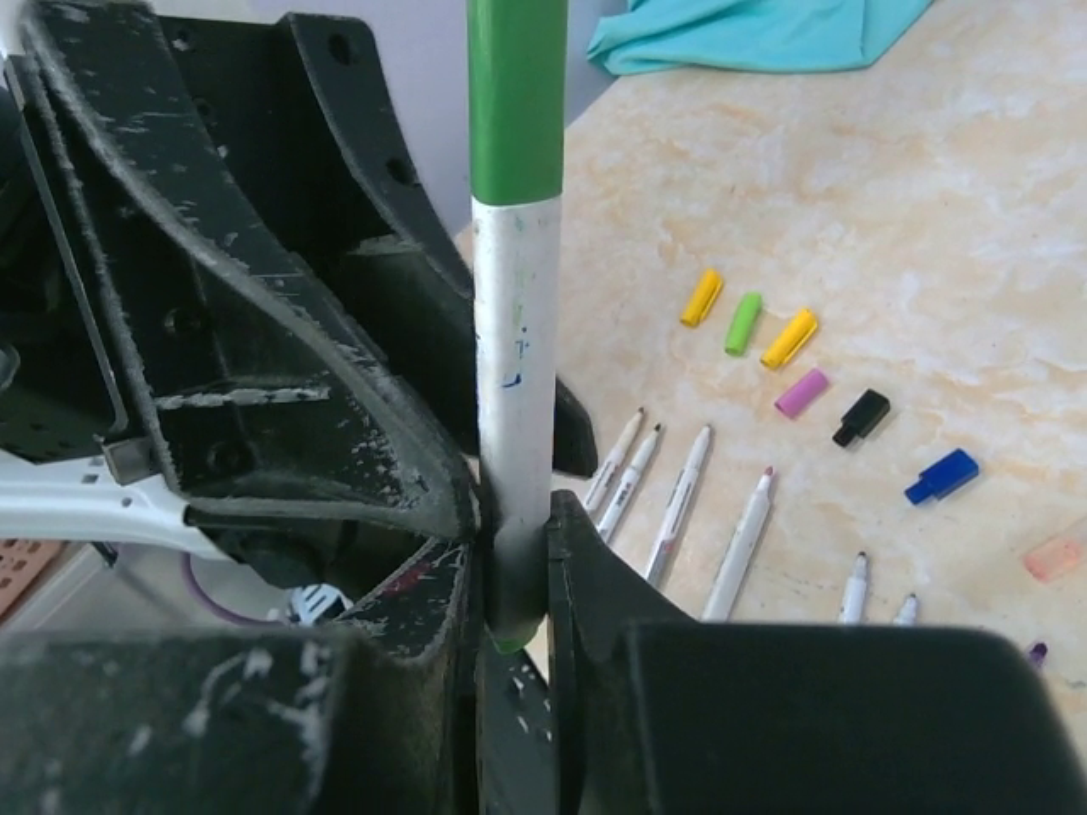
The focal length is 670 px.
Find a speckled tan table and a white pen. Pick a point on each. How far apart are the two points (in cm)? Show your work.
Speckled tan table: pixel (951, 204), depth ≈ 39.6 cm
White pen: pixel (513, 408), depth ≈ 10.1 cm
Offset in the image plane ≈ 28.0 cm
Depth offset = 39.6 − 10.1 = 29.5 cm
Straight-line distance = √(offset in the image plane² + depth offset²) = √(28.0² + 29.5²) = 40.7 cm
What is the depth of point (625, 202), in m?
0.539
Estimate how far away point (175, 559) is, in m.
0.602
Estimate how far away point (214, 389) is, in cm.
13.8
